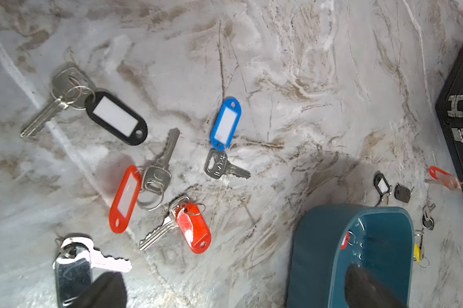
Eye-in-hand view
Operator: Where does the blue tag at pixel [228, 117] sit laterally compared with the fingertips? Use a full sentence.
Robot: The off-center distance of the blue tag at pixel [228, 117] from the gripper centerline is 0.7 cm to the left.
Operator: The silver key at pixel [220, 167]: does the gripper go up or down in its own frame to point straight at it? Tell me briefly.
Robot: The gripper should go down.
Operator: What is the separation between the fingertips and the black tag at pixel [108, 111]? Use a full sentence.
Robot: Measured at the fingertips, my distance to the black tag at pixel [108, 111] is 15.2 cm.
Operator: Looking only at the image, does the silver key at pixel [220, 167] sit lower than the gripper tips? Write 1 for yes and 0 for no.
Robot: 0.
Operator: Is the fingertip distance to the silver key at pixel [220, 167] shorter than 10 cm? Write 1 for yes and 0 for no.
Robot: 0
